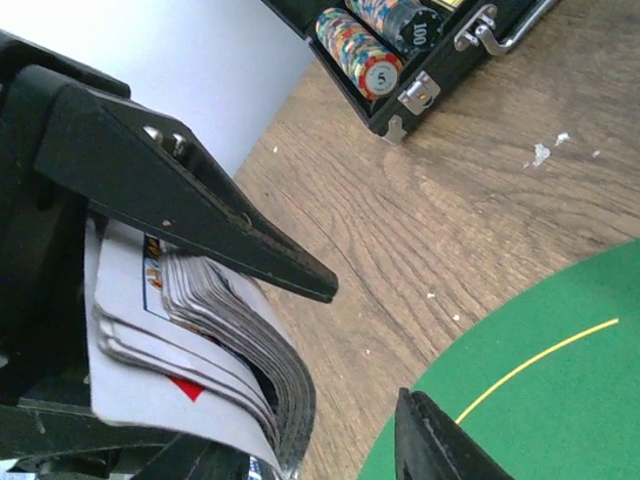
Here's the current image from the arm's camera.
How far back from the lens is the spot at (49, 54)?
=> Maybe 106 millimeters.
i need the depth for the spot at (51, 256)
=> The depth is 121 millimeters.
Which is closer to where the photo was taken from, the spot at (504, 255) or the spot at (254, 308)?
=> Should be the spot at (254, 308).
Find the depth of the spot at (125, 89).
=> Depth: 146 millimeters.
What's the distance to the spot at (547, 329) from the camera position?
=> 245 millimeters from the camera.
